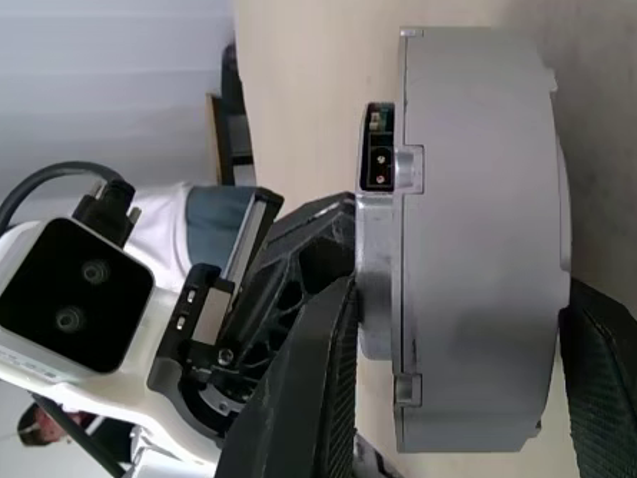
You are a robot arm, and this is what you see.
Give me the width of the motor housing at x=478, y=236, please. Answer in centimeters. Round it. 3 centimeters
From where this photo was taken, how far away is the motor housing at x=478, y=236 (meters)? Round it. 0.08 meters
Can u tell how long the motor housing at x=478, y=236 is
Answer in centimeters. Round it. 7 centimeters
